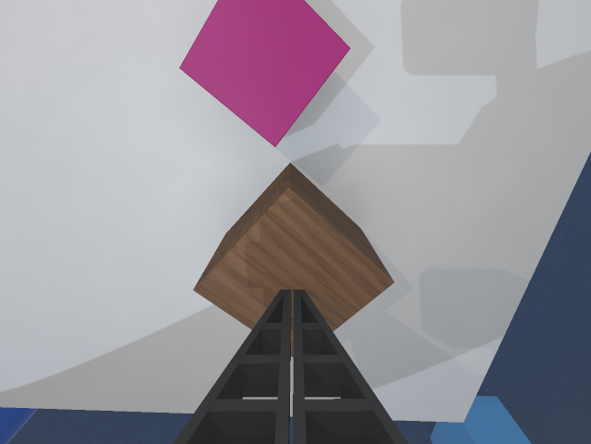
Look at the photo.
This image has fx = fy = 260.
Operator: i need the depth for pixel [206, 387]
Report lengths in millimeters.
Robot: 222 mm
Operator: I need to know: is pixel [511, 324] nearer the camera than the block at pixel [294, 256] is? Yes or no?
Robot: no
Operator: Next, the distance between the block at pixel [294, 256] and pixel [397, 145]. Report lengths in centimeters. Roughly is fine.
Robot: 9 cm
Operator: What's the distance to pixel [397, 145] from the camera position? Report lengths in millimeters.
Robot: 150 mm
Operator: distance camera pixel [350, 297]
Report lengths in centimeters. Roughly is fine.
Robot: 11 cm
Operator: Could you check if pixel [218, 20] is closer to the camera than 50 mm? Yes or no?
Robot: no
